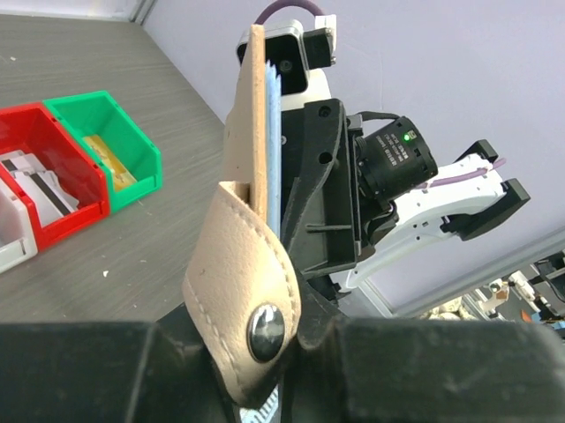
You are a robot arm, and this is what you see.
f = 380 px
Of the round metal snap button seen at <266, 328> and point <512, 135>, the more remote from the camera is point <512, 135>.
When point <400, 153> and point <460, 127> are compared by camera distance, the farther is point <460, 127>.
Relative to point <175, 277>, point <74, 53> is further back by 13 cm.
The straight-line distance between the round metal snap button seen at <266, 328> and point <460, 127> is 80 cm.
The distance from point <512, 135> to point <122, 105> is 76 cm.
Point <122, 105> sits 75 cm from the camera.
